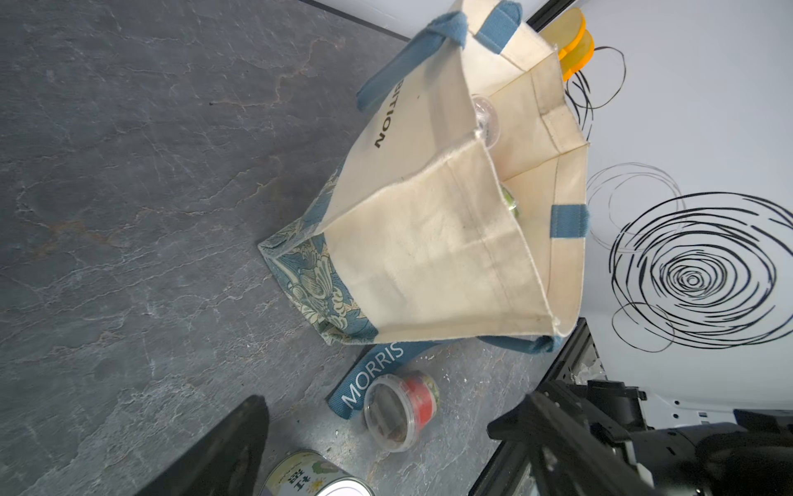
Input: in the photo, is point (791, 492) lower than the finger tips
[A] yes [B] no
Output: [A] yes
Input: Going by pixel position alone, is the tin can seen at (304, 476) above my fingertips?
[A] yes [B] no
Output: [B] no
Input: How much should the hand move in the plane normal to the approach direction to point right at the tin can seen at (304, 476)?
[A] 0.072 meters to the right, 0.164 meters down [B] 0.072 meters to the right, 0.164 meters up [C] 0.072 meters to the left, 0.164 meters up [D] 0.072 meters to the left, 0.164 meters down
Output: [D] 0.072 meters to the left, 0.164 meters down
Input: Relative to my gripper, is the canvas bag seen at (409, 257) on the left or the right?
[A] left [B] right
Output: [B] right
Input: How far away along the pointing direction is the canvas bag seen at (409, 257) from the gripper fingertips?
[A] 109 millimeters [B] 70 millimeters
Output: [A] 109 millimeters
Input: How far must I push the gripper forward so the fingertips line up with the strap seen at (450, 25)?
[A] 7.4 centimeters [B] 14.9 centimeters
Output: [B] 14.9 centimeters
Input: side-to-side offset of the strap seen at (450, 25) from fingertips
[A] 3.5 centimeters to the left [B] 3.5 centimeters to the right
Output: [B] 3.5 centimeters to the right
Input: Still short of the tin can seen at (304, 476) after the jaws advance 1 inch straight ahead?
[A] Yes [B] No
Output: [A] Yes
